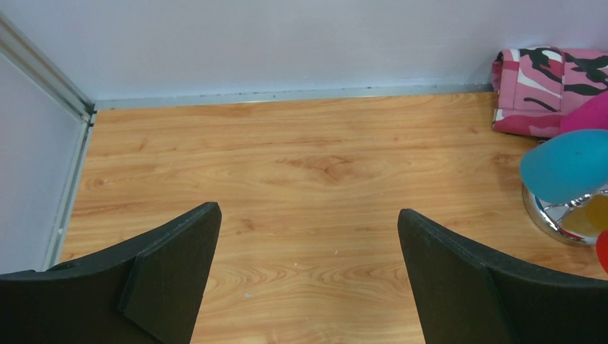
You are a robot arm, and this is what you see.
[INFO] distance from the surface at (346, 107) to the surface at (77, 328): 56.7 cm
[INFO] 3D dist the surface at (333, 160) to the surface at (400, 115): 16.2 cm
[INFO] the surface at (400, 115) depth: 58.7 cm
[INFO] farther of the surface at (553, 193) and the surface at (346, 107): the surface at (346, 107)
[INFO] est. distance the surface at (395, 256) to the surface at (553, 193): 22.6 cm
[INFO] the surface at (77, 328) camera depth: 6.1 cm
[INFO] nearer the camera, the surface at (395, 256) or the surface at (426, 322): the surface at (426, 322)
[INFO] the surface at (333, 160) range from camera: 54.5 cm
